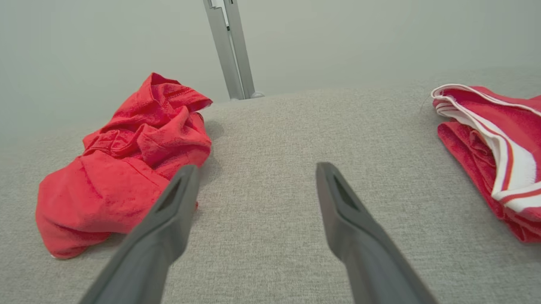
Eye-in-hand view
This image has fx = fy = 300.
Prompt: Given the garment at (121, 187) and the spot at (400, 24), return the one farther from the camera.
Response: the spot at (400, 24)

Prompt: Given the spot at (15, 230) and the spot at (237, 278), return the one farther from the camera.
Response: the spot at (15, 230)

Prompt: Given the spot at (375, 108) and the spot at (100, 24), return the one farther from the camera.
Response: the spot at (100, 24)

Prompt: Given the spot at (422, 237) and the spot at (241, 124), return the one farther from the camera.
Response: the spot at (241, 124)

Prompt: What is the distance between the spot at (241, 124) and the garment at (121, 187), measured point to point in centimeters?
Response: 18.5 centimeters

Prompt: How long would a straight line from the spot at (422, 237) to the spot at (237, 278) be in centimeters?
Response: 13.0 centimeters

